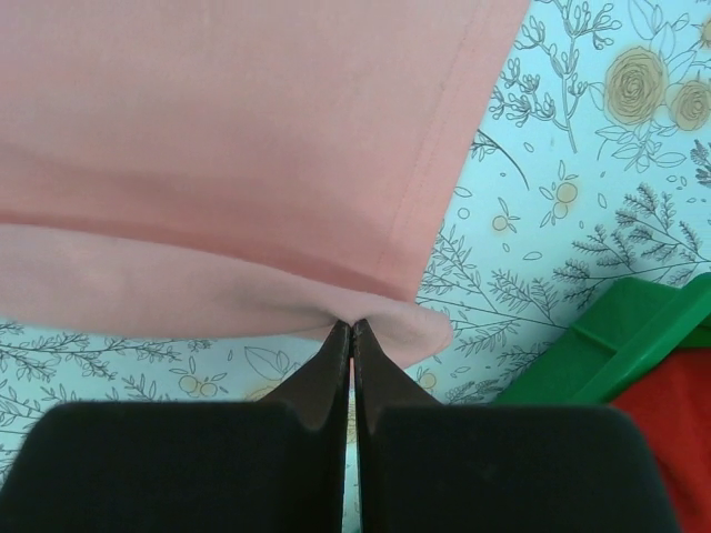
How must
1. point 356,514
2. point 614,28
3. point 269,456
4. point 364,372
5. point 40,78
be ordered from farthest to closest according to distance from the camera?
point 614,28
point 40,78
point 364,372
point 356,514
point 269,456

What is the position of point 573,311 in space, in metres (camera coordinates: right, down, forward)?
(0.130, 0.024, 0.260)

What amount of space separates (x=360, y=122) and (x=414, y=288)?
88mm

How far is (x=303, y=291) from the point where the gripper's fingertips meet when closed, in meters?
0.027

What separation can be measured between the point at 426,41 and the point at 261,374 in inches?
7.15

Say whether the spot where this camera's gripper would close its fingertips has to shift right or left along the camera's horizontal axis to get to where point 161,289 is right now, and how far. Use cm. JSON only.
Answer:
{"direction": "left", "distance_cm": 7.9}

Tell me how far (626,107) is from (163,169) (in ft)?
0.782

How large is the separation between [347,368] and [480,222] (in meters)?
0.154

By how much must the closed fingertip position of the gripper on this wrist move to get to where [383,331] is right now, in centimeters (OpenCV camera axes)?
(1.2, 0.4, 2.2)

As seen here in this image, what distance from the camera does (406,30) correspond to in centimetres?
19.8

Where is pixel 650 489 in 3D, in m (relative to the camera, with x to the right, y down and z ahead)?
(0.020, 0.015, 0.030)

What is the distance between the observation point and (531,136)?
22.6cm

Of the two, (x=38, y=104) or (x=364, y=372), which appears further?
(x=38, y=104)

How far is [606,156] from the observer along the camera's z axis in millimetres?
238

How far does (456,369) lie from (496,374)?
27 mm

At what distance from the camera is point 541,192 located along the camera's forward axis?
0.772ft

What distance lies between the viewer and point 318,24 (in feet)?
0.622

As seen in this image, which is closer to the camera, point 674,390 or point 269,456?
point 269,456

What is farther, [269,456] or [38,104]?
[38,104]

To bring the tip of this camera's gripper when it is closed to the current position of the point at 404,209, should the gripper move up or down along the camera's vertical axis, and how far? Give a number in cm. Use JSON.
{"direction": "up", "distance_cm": 5.0}

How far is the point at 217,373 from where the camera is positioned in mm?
221

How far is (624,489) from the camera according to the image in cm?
3.0

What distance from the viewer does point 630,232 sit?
10.01 inches

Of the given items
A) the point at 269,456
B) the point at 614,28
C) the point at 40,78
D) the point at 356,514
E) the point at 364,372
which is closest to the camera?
the point at 269,456

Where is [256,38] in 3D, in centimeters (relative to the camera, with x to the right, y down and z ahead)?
(-4.3, -10.0, 18.6)

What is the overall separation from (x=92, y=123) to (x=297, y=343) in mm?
135

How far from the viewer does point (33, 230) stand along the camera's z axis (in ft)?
0.576
